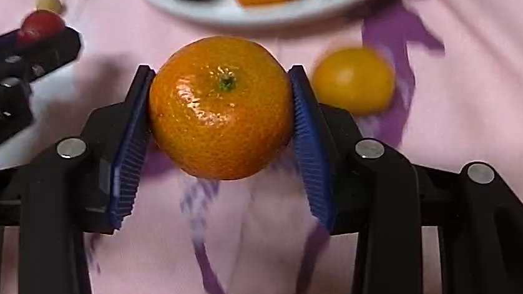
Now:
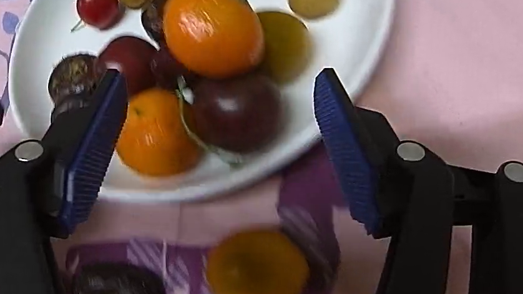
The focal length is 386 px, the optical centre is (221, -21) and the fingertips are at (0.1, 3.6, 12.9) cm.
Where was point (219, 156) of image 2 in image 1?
out of view
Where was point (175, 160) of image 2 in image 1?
out of view
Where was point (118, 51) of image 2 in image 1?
out of view
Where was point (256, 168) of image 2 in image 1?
out of view
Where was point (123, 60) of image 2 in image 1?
out of view
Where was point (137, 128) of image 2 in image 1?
out of view
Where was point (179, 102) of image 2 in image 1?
out of view
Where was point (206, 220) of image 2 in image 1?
[302, 45]
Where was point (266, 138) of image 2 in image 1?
out of view
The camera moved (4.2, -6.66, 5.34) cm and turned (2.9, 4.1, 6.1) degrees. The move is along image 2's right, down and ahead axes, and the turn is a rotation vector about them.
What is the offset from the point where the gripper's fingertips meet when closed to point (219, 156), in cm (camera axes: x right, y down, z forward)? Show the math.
Same point in image 1: out of view, so can't triangulate
Depth by eye ≈ 15.9 cm
Right of the camera ≈ -0.1 cm
Down from the camera ≈ 7.9 cm
From the fingertips = (right, down, depth) - fingertips = (-0.1, 7.9, 15.9) - (0.1, 3.6, 12.9) = (-0.2, 4.3, 3.0) cm
Would the fingertips close on that exact spot? no
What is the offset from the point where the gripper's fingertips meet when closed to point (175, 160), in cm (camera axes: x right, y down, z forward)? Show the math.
Same point in image 1: out of view, so can't triangulate
Depth by eye ≈ 15.6 cm
Right of the camera ≈ -2.1 cm
Down from the camera ≈ 8.0 cm
From the fingertips = (right, down, depth) - fingertips = (-2.1, 8.0, 15.6) - (0.1, 3.6, 12.9) = (-2.2, 4.4, 2.7) cm
Would the fingertips close on that exact spot? no
